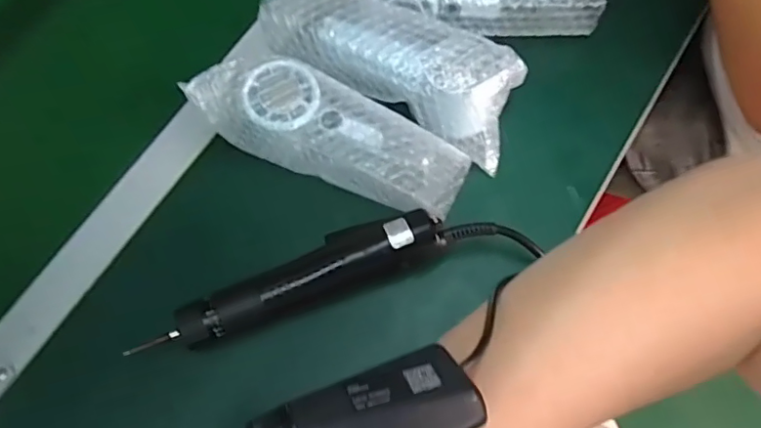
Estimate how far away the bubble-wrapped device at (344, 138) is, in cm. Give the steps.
Edges: (180, 83), (446, 216)
Physical size parallel to the image plane ≈ 22.2 cm
Size in pixels = √((446 - 180)² + (216 - 83)²) = 297 px
Focal length ≈ 560 px
Distance from the camera = focal length · physical size / size in pixels = 560 · 22.2 / 297 = 41.9 cm
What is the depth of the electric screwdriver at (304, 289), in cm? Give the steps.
Edges: (124, 355), (437, 220)
Physical size parallel to the image plane ≈ 24.3 cm
Size in pixels = √((437 - 124)² + (355 - 220)²) = 341 px
Distance from the camera = focal length · physical size / size in pixels = 560 · 24.3 / 341 = 39.9 cm
